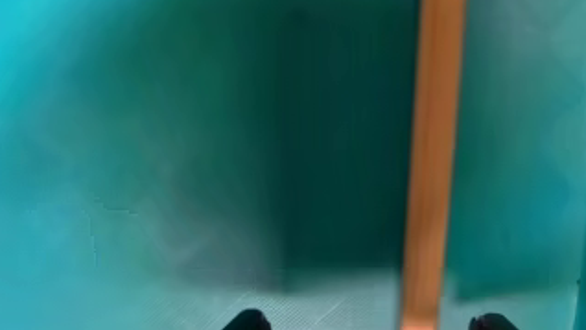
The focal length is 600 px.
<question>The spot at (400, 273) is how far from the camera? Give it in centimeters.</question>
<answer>10.5</answer>
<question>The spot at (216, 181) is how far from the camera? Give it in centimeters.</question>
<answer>10.6</answer>
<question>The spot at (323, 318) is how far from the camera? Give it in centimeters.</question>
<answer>11.0</answer>
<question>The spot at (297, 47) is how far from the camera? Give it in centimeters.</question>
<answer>9.8</answer>
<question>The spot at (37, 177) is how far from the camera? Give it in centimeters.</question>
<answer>11.1</answer>
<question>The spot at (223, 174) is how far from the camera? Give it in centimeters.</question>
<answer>10.5</answer>
